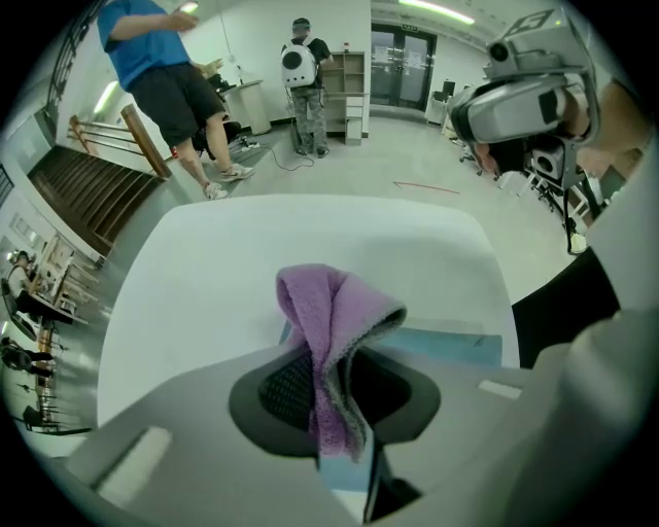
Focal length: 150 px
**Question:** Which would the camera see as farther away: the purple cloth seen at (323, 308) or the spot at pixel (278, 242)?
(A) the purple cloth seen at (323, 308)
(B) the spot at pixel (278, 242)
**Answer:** B

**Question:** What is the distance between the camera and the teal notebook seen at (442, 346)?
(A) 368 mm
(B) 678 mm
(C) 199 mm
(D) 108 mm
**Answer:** D

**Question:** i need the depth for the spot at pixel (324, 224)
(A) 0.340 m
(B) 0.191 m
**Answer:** B

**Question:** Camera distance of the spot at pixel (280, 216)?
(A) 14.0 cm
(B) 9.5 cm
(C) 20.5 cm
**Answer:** C

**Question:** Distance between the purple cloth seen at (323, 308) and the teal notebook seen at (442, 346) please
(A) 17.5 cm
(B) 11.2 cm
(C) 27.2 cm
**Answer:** B

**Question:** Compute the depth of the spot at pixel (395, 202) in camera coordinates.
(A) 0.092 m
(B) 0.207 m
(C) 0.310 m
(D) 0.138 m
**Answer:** B

